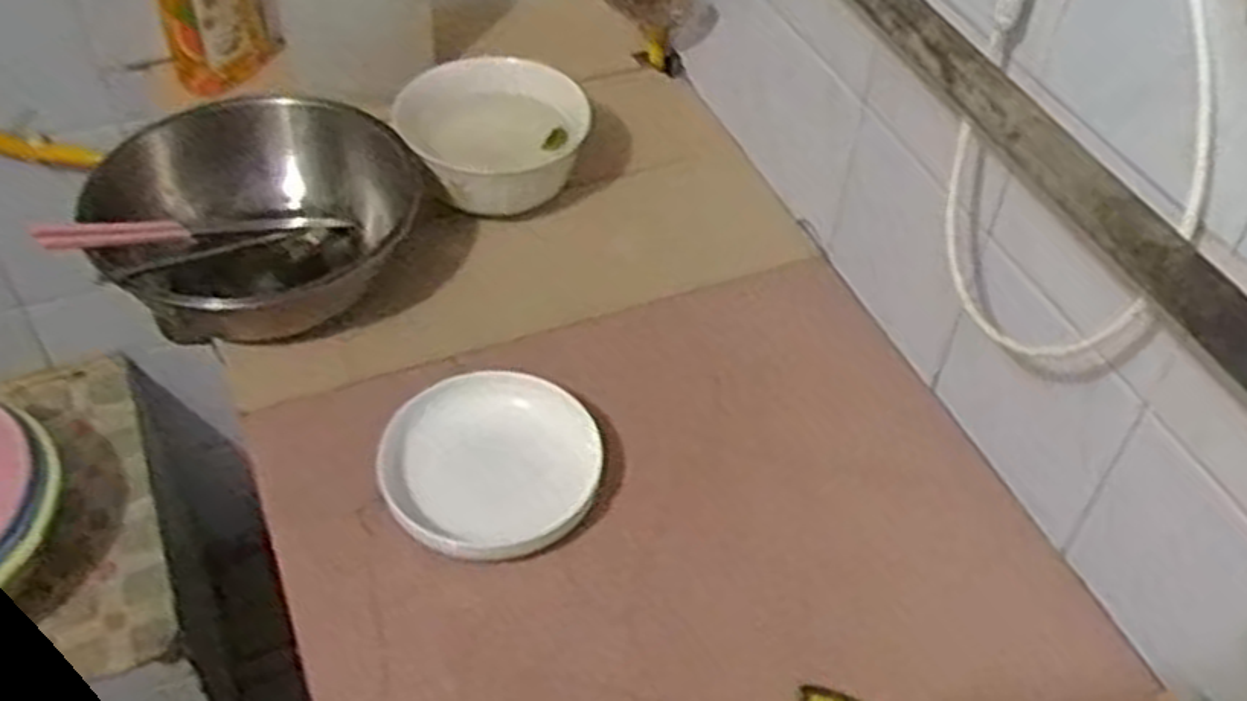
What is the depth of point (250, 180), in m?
0.815
